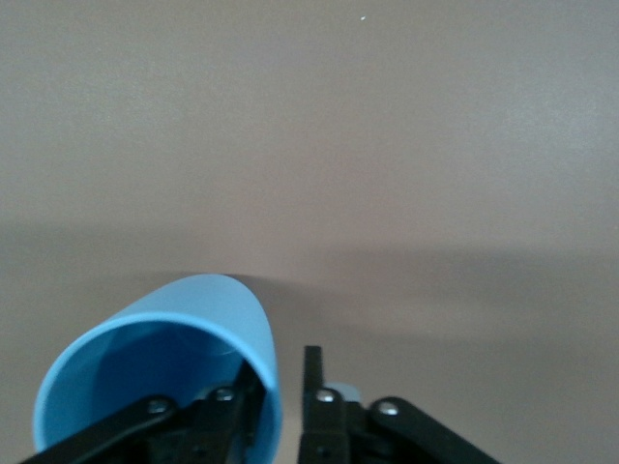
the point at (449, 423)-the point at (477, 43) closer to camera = The point at (477, 43).
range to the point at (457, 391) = 23.3 cm.
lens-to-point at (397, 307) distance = 22.5 cm.
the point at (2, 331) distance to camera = 23.0 cm.
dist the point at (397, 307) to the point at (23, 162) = 23.5 cm.
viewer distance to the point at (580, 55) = 20.3 cm.
